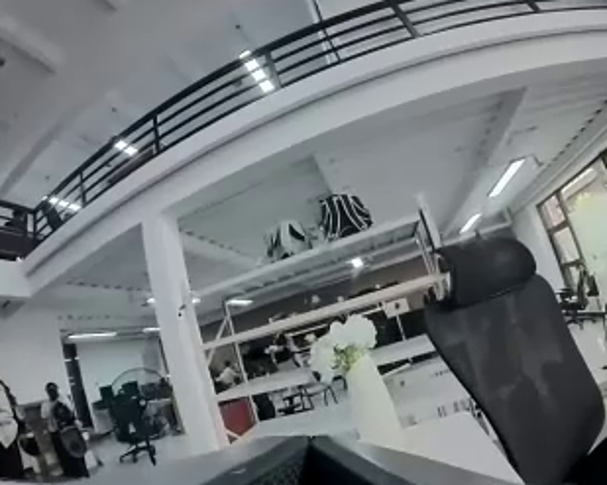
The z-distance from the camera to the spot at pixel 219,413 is 207.6 centimeters.
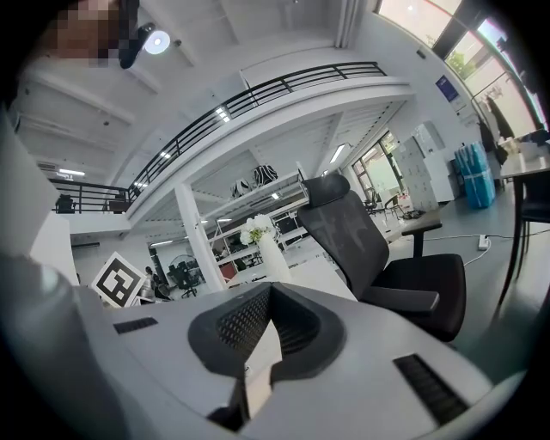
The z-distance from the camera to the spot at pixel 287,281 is 41.9 centimeters.
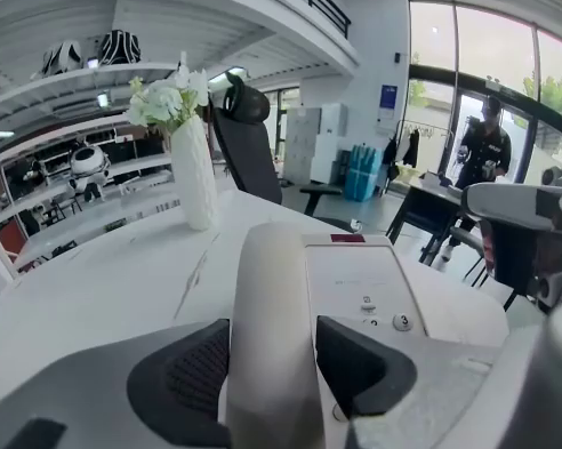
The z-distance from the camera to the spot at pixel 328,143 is 328.2 centimeters.
